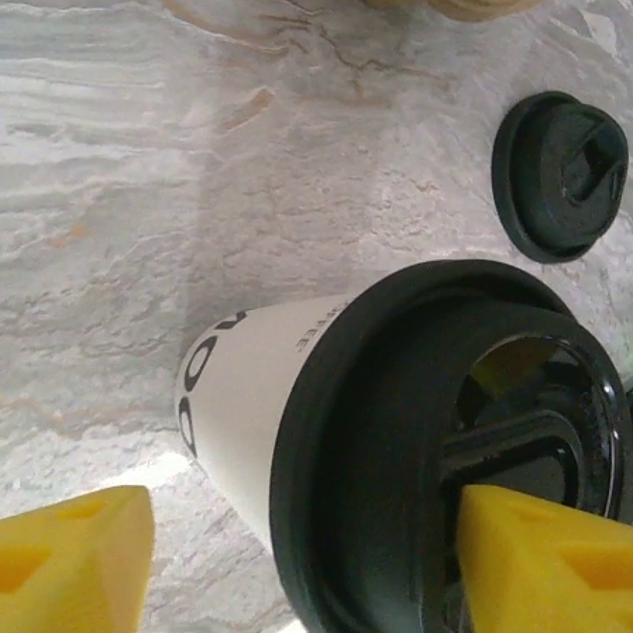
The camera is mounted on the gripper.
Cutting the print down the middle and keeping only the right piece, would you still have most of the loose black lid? Yes
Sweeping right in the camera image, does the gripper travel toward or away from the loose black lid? Toward
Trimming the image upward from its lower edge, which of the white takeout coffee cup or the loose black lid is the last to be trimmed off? The loose black lid
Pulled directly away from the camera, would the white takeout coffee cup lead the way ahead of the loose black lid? No
